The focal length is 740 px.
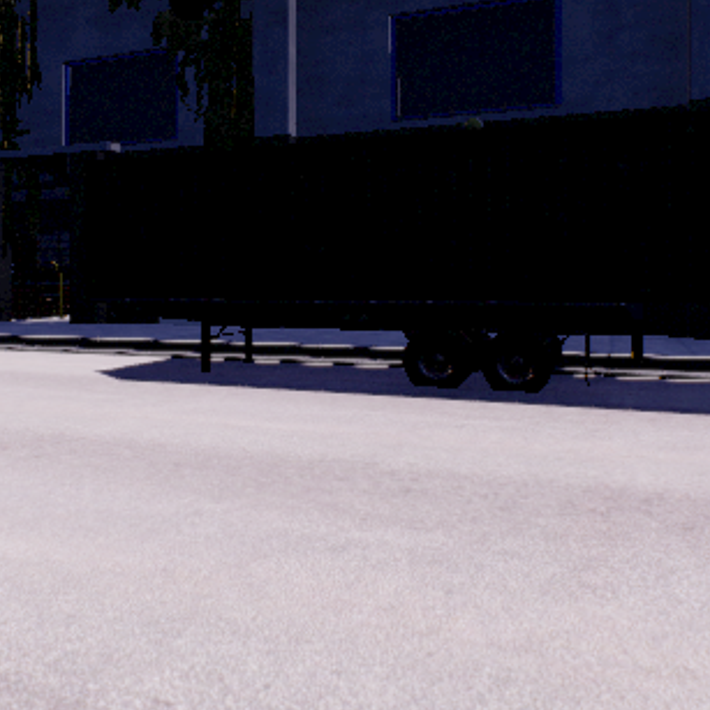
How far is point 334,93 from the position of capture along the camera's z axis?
18240 mm

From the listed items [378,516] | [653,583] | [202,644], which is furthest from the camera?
[378,516]

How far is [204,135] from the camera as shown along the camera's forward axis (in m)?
19.3

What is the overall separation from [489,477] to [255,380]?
19.4ft

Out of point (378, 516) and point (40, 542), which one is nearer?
point (40, 542)

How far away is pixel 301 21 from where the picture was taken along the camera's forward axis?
721 inches

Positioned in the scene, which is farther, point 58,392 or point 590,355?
point 590,355

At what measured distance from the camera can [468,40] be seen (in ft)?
56.6

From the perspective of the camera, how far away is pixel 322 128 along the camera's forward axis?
60.5ft

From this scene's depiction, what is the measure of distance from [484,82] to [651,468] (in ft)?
43.4

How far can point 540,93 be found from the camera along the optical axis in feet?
55.4

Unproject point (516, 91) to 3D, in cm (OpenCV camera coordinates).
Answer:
(371, -618, 1704)

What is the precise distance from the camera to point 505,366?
1046 cm

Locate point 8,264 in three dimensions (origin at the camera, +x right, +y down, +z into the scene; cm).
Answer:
(-1100, -289, 2240)

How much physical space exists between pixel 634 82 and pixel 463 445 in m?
12.5

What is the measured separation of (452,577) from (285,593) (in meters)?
0.87

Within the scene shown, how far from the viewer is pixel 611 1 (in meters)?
16.1

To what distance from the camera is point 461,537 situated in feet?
14.9

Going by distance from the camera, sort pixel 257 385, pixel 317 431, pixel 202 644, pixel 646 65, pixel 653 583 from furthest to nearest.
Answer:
pixel 646 65 → pixel 257 385 → pixel 317 431 → pixel 653 583 → pixel 202 644

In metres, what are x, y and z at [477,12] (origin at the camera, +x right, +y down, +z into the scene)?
(2.86, -8.14, 17.10)

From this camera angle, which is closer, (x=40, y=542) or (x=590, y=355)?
(x=40, y=542)

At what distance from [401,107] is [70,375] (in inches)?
419

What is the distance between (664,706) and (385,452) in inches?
155
